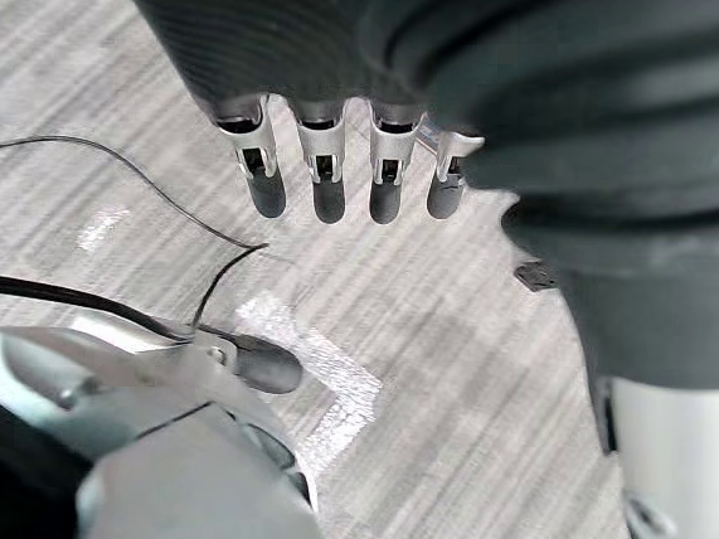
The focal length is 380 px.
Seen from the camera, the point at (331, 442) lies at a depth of 21 inches.
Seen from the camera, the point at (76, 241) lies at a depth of 21 inches.
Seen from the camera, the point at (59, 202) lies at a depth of 21 inches.
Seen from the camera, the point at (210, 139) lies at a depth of 23 inches.
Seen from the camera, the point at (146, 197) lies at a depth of 22 inches.
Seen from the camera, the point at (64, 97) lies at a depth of 22 inches.
